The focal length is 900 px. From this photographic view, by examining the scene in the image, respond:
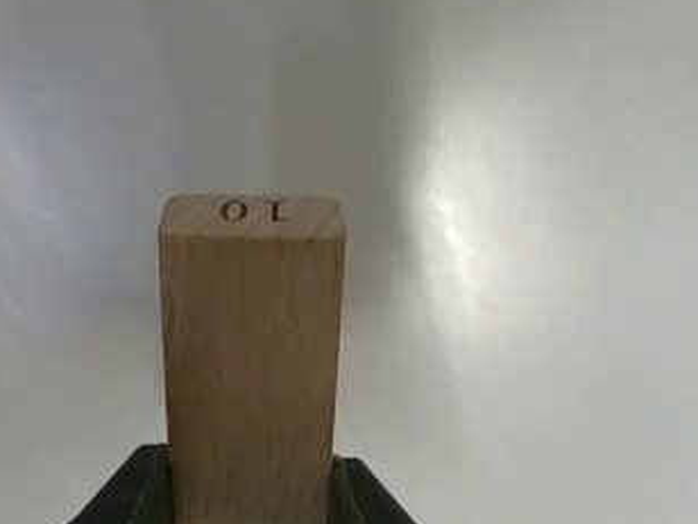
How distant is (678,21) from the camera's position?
153 mm

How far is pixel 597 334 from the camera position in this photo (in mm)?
176

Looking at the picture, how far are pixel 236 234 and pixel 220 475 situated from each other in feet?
0.125

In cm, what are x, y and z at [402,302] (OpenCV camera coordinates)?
(1.0, 0.8, 17.2)

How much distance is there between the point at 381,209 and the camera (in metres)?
0.164

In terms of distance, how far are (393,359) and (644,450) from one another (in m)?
0.057

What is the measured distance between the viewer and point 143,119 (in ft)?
0.511

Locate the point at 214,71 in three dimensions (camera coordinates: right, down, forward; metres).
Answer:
(-0.023, -0.032, 0.153)

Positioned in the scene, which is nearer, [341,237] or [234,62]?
[341,237]

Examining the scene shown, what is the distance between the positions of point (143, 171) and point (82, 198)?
1.3cm

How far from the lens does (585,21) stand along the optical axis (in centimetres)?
15.2

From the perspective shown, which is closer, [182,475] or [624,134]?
[182,475]

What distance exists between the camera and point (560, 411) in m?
0.183

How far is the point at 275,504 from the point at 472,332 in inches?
2.43

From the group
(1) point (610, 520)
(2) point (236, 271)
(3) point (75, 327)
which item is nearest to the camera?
(2) point (236, 271)

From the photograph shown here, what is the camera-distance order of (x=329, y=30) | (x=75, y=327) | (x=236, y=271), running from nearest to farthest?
(x=236, y=271)
(x=329, y=30)
(x=75, y=327)

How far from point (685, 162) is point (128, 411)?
11.6cm

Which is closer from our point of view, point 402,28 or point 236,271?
point 236,271

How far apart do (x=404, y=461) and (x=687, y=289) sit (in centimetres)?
6.5

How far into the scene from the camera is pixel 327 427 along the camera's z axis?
12.3 cm

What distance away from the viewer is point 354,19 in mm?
151

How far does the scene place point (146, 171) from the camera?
16.0cm

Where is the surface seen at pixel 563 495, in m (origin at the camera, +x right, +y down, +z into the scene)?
(0.046, 0.050, 0.192)
